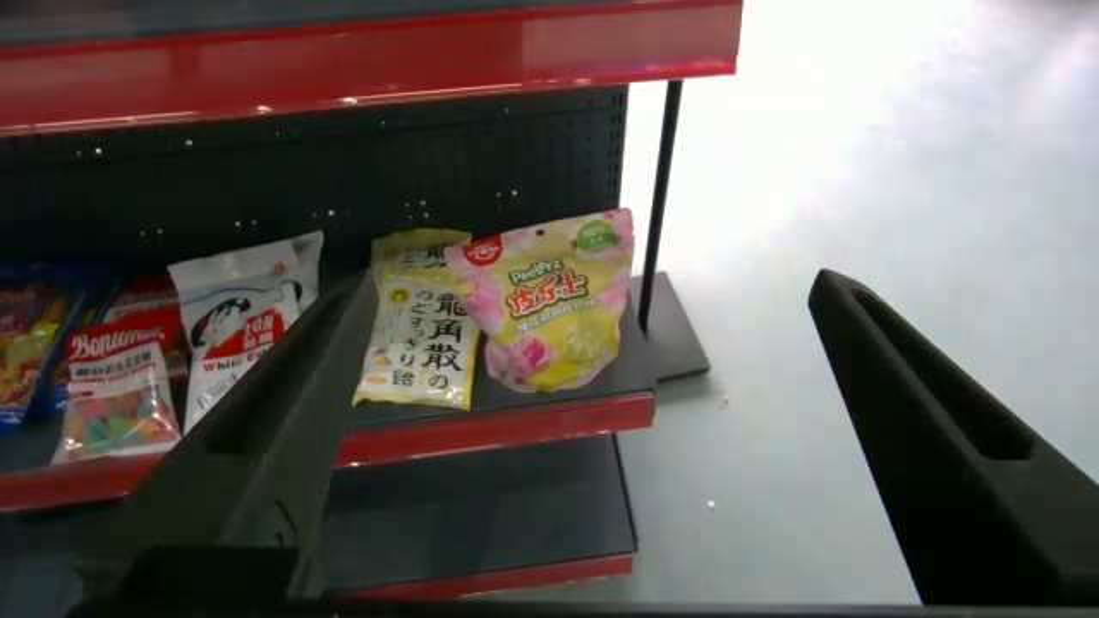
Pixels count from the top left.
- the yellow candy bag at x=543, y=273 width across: 15.2 cm.
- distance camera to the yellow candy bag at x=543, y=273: 53.2 cm.
